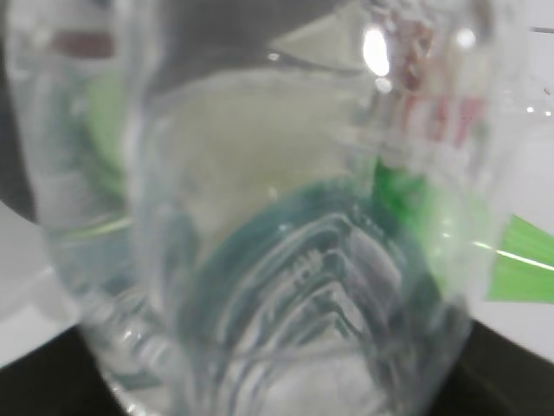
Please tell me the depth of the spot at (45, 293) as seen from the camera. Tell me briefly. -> It's 18.1cm away.
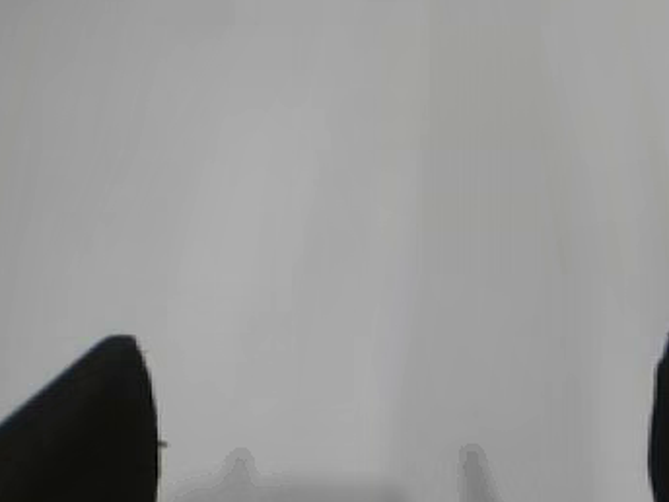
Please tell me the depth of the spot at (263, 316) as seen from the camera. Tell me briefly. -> It's 32.6cm away.
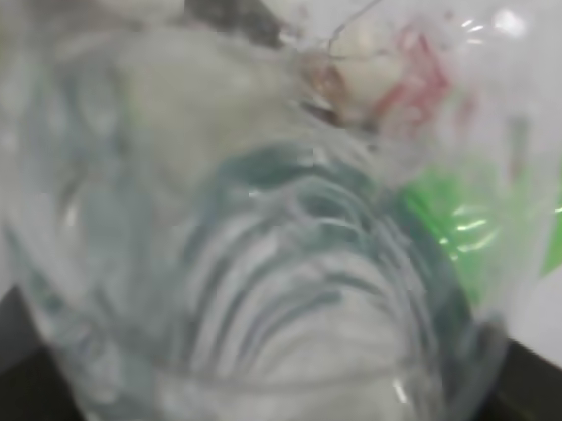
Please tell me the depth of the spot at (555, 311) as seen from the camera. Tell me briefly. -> It's 31.7cm away.
